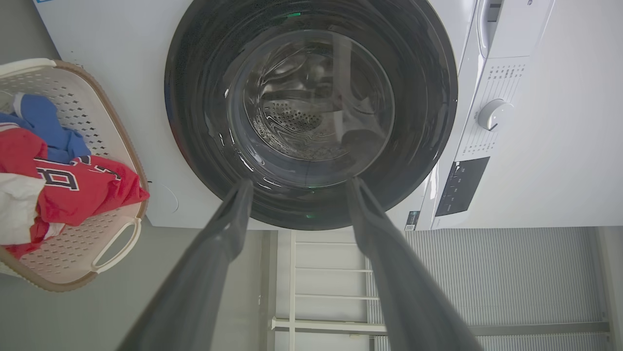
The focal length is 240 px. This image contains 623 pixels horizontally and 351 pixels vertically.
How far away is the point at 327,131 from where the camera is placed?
501 mm

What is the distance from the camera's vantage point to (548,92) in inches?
17.14

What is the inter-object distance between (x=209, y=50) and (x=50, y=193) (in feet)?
1.023

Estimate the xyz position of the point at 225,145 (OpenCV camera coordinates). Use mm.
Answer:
(-164, -44, 466)

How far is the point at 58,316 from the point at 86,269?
0.203 metres

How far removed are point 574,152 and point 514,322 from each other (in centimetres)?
173.0

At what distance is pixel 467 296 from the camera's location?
5.173ft

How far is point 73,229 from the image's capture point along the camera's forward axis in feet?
1.361

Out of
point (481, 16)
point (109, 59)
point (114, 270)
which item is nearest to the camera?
point (481, 16)

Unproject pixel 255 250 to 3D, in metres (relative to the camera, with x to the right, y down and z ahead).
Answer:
(-0.378, 0.585, 1.694)

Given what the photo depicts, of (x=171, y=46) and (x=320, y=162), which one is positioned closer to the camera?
(x=171, y=46)

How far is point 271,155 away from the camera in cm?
53.9

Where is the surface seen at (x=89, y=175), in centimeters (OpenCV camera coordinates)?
(-34.2, 1.2, 36.2)

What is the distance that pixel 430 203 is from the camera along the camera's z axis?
0.555 meters

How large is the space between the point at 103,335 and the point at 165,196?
1.142ft

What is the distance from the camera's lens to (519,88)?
42.5cm

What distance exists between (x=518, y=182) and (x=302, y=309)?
1.796m

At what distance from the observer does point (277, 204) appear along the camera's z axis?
52.8 cm

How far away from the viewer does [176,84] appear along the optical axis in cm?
39.4

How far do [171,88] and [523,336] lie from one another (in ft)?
7.994

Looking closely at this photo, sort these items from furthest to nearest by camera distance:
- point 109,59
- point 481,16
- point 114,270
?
point 114,270
point 109,59
point 481,16

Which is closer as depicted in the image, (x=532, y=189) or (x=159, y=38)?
(x=159, y=38)

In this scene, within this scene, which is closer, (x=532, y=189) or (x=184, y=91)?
(x=184, y=91)
